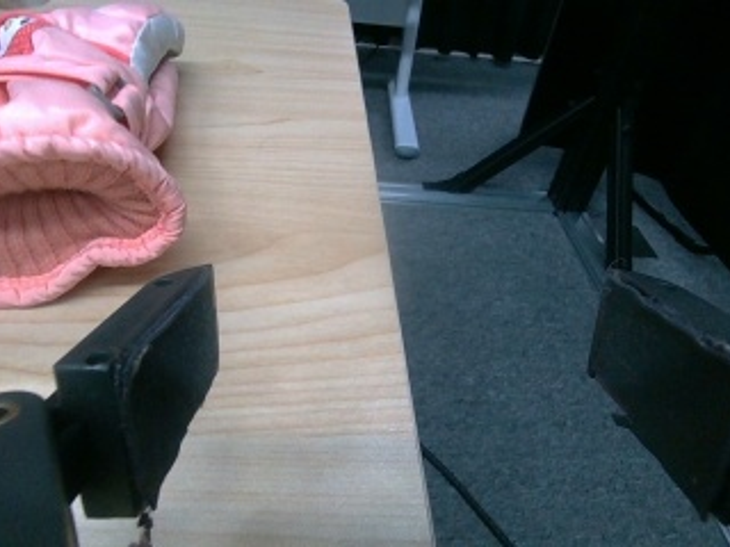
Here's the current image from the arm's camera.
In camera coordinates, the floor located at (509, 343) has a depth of 0.952 m.
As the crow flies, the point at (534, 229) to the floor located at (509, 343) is 0.400 m.
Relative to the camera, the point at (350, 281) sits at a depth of 0.178 m.
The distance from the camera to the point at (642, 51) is 1.020 m.
